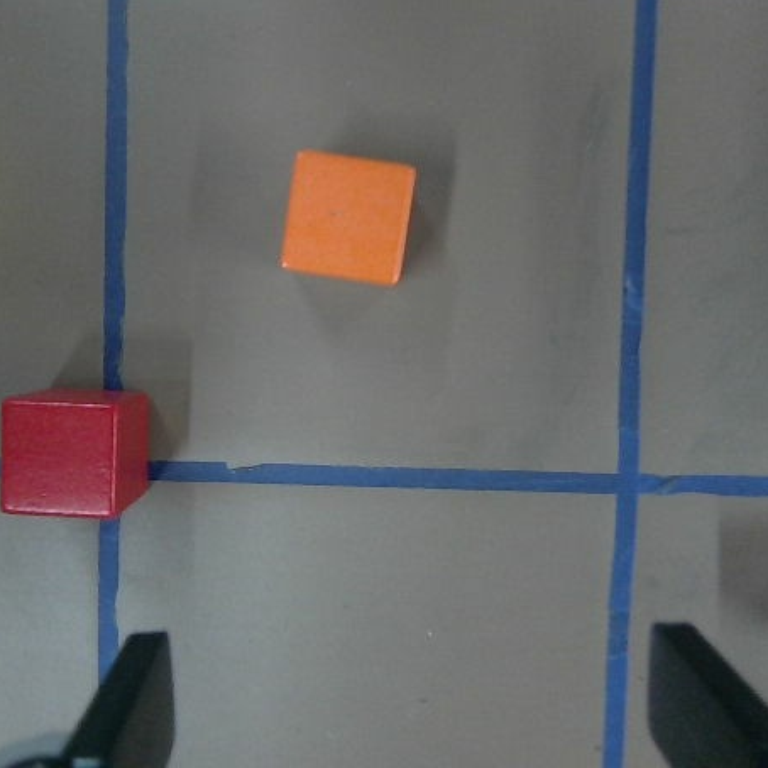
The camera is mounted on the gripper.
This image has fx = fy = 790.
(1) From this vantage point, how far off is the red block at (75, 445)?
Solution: 32.5 centimetres
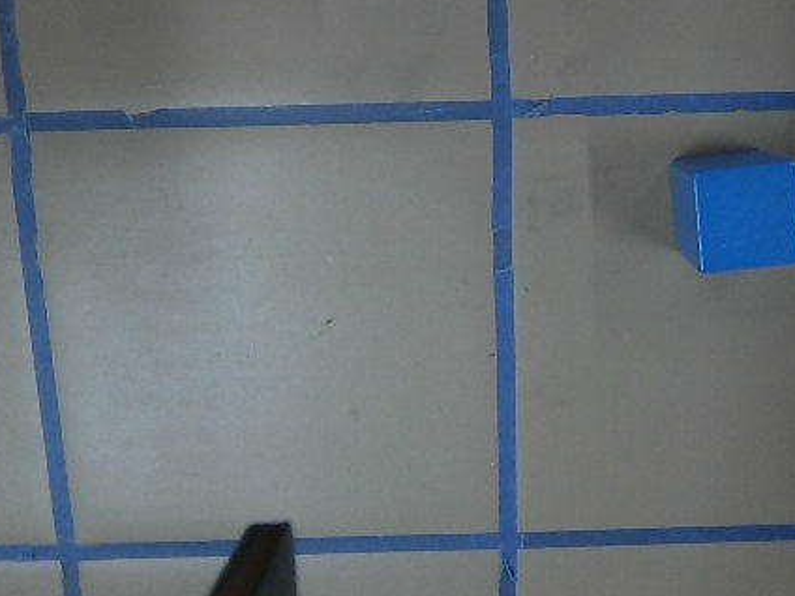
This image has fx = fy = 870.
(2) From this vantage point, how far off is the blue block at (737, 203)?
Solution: 40.0 centimetres
